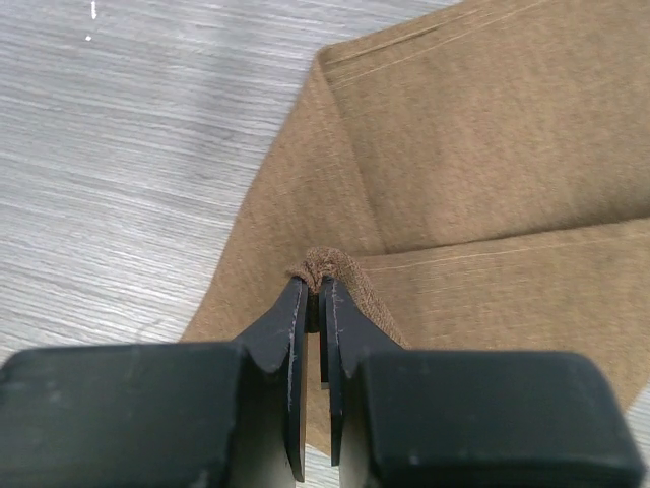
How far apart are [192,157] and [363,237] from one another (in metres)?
0.11

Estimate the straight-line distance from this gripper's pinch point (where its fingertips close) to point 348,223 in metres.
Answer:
0.08

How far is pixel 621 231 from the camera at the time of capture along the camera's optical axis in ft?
0.68

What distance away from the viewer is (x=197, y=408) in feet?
0.12

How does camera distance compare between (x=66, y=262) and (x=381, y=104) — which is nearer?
(x=381, y=104)

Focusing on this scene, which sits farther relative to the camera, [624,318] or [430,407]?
[624,318]

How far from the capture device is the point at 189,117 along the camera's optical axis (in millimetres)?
240

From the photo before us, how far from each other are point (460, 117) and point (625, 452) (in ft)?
0.72

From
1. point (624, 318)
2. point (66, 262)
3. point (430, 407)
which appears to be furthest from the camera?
point (66, 262)

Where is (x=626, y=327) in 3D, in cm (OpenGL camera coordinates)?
(16.1, -4.5, -21.2)

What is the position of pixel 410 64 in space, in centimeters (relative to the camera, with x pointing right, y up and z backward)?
(4.8, 10.2, -22.6)

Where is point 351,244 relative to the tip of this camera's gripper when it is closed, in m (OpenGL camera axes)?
(0.017, 0.017, -0.073)

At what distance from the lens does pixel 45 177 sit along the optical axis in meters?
0.25

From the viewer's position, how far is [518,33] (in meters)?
0.22

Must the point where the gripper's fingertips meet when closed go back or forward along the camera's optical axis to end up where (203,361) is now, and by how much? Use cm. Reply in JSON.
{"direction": "back", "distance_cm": 11.2}

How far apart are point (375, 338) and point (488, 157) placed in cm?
16.8

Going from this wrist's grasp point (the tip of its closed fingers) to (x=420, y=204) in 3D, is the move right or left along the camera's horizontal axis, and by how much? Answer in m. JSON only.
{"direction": "right", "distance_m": 0.056}

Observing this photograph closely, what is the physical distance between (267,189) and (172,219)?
0.07 metres

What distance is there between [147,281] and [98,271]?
1.32 inches

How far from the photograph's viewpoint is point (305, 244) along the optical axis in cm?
21.7

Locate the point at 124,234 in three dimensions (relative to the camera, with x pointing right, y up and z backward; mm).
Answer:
(-125, 6, -244)

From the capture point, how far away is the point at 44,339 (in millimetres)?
249

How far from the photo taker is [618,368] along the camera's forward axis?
210 mm

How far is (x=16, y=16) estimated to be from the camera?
0.25 meters

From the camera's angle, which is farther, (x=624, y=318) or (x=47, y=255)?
(x=47, y=255)

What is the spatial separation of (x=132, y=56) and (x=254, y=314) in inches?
6.95

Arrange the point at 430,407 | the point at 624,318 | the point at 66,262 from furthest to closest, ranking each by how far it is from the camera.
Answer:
the point at 66,262
the point at 624,318
the point at 430,407
